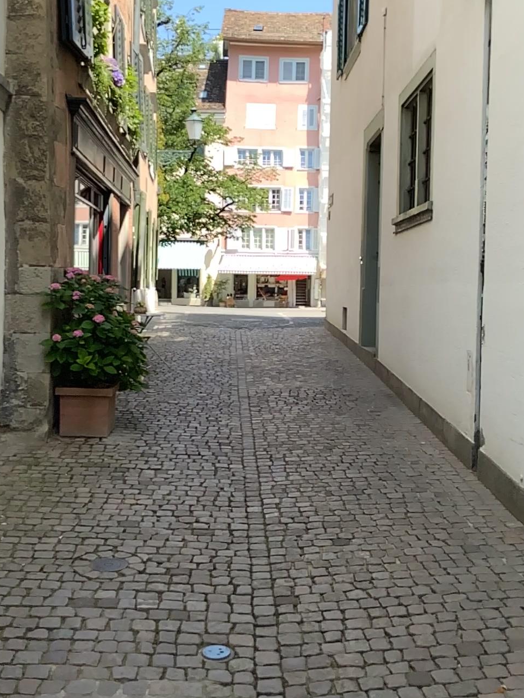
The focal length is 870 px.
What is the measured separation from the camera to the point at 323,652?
3440mm

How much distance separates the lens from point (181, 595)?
3.95 meters

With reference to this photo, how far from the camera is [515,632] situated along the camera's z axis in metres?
3.52

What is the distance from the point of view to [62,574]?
410 cm

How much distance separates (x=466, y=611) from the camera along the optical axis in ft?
12.2

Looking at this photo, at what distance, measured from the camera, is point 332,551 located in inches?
176

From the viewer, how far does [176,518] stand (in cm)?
497

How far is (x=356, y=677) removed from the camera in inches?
128
